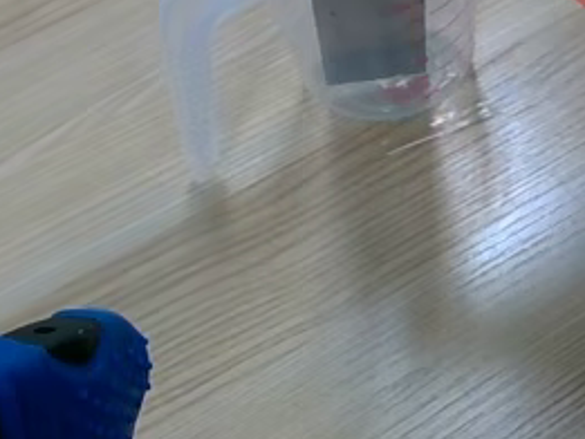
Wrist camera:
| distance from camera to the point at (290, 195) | 0.364 meters |
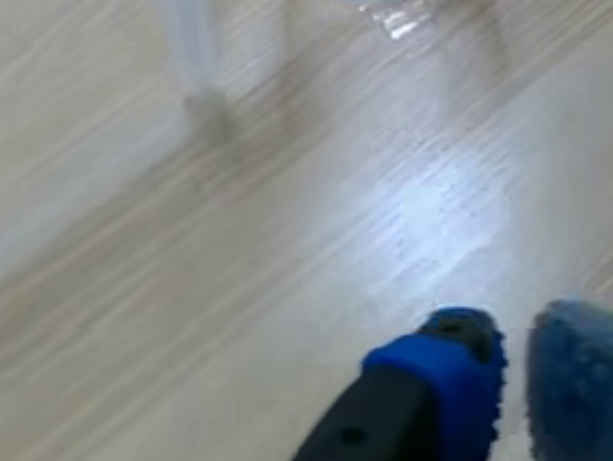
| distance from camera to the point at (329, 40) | 0.349 meters |
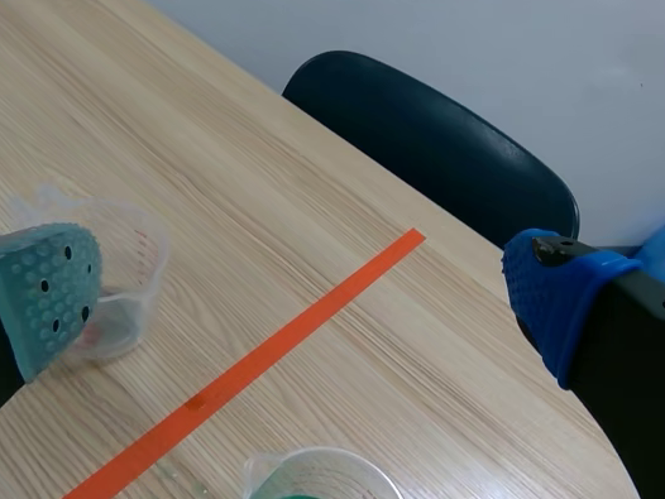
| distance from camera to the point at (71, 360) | 0.363 meters |
